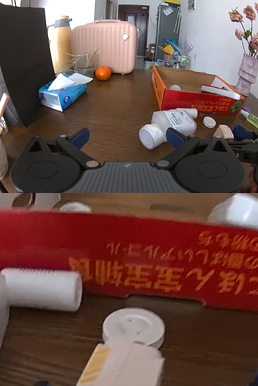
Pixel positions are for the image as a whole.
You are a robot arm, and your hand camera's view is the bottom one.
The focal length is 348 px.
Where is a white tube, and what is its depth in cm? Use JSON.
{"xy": [43, 290], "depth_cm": 23.5}
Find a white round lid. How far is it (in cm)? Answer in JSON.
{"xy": [133, 328], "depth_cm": 22.7}
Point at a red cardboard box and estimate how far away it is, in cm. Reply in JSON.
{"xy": [173, 267], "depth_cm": 24.7}
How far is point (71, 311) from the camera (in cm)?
24.4
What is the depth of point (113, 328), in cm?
22.6
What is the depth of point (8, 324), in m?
0.233
